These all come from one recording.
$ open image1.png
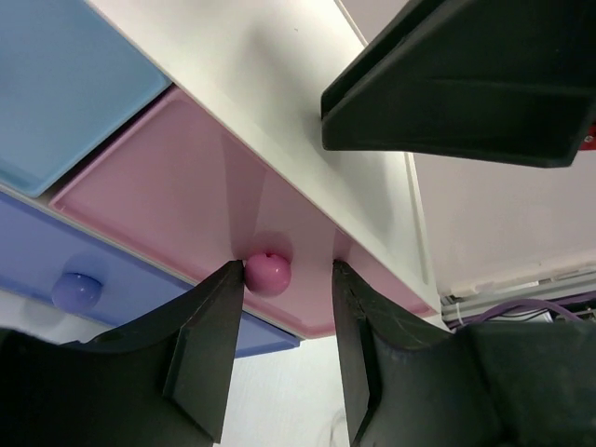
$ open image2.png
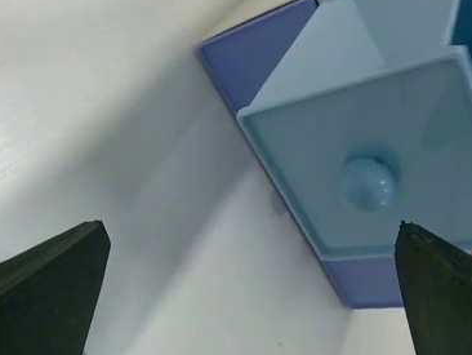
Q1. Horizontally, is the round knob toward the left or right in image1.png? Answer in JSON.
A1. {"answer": "left"}

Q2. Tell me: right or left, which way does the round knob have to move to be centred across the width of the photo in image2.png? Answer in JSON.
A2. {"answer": "left"}

